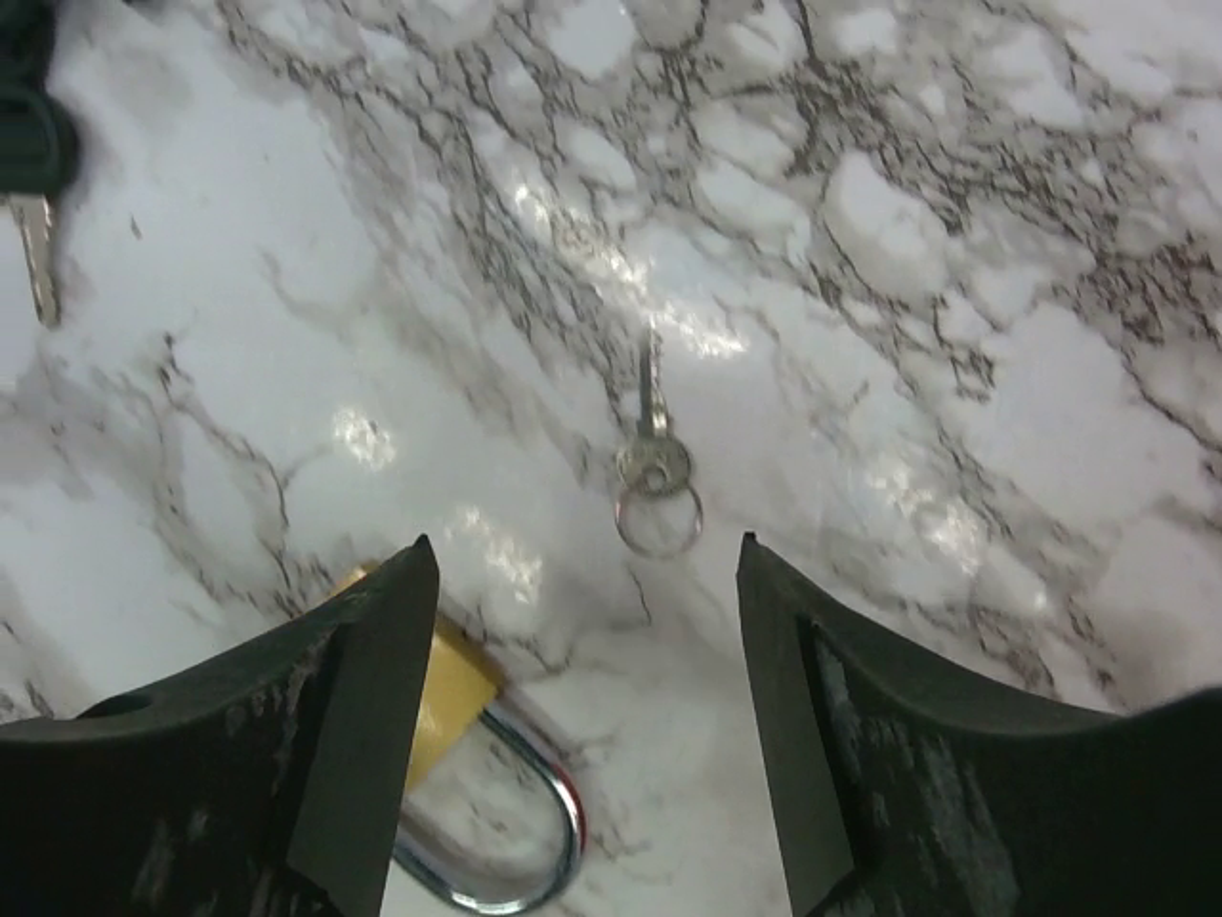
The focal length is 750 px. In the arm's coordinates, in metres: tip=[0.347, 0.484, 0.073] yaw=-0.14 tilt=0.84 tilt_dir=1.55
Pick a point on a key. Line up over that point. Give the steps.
Key: at (41, 151)
Going straight down, the gripper lands at: (619, 528)
Error right in the picture ≈ -0.157 m
Error up in the picture ≈ 0.104 m
Picture right, in the arm's axes = (cos(yaw), sin(yaw)) = (cos(-0.14), sin(-0.14)) = (0.990, -0.140)
Picture up, in the arm's axes = (-sin(yaw), cos(yaw)) = (0.140, 0.990)
Move = error right * picture right + error up * picture up = -0.157 * (0.990, -0.140) + 0.104 * (0.140, 0.990) = (-0.141, 0.125) m
New position = tip + move = (0.347, 0.484) + (-0.141, 0.125) = (0.206, 0.609) m
Distance to move = sqrt((-0.141)^2 + 0.125^2) = 0.188 m
Lined up already (within 0.02 m)? 0.188 >= 0.02, so no
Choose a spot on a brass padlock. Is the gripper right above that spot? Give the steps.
Brass padlock: at (464, 682)
Going straight down, the gripper lands at: (619, 528)
Error right in the picture ≈ -0.039 m
Error up in the picture ≈ -0.040 m
Picture right, in the arm's axes = (cos(yaw), sin(yaw)) = (cos(-0.14), sin(-0.14)) = (0.990, -0.140)
Picture up, in the arm's axes = (-sin(yaw), cos(yaw)) = (0.140, 0.990)
Move = error right * picture right + error up * picture up = -0.039 * (0.990, -0.140) + (-0.040) * (0.140, 0.990) = (-0.044, -0.034) m
New position = tip + move = (0.347, 0.484) + (-0.044, -0.034) = (0.303, 0.450) m
Distance to move = sqrt((-0.044)^2 + (-0.034)^2) = 0.056 m
Lined up (within 0.02 m)? 0.056 >= 0.02, so no
